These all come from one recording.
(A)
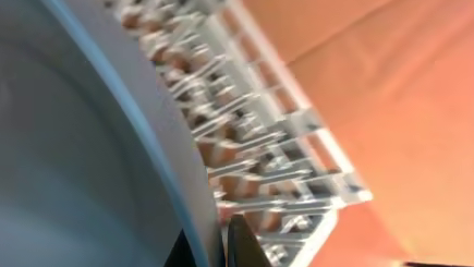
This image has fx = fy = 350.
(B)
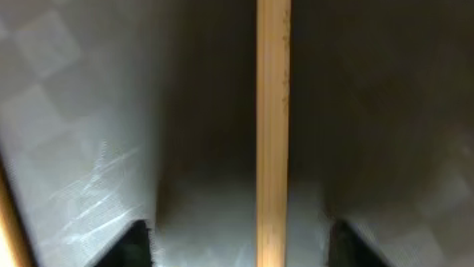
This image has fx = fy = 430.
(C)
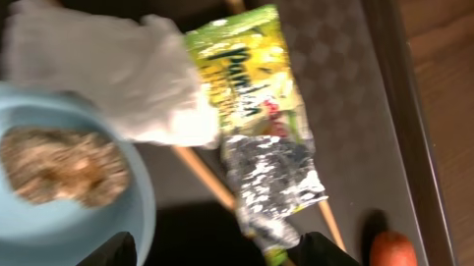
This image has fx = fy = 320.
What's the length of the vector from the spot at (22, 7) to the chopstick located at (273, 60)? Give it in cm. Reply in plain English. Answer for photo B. In the real scene, the spot at (22, 7) and the chopstick located at (273, 60) are separated by 6.0 cm, point to point.
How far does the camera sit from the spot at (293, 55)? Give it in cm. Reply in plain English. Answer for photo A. From the look of it, the spot at (293, 55) is 49.1 cm from the camera.
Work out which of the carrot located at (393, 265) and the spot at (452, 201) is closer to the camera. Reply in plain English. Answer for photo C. For the carrot located at (393, 265) versus the spot at (452, 201), closer to the camera is the carrot located at (393, 265).
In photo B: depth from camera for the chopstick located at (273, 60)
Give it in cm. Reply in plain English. The estimated depth of the chopstick located at (273, 60) from the camera is 9.8 cm.
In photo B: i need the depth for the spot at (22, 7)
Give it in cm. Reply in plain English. The camera sees the spot at (22, 7) at a depth of 10.0 cm.
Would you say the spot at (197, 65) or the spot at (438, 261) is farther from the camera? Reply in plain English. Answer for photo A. Of the spot at (197, 65) and the spot at (438, 261), the one sitting further away is the spot at (438, 261).
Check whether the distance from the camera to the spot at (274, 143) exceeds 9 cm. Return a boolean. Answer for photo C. True
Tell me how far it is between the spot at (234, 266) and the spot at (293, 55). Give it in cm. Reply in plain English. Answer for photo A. The actual distance between the spot at (234, 266) and the spot at (293, 55) is close to 45.0 cm.
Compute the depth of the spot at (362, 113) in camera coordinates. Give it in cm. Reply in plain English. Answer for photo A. Seen from the camera, the spot at (362, 113) lies at a depth of 48.4 cm.
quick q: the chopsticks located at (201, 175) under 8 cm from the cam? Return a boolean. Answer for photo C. False
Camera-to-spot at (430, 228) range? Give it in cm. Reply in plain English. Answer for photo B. The picture puts the spot at (430, 228) at a depth of 10.9 cm.
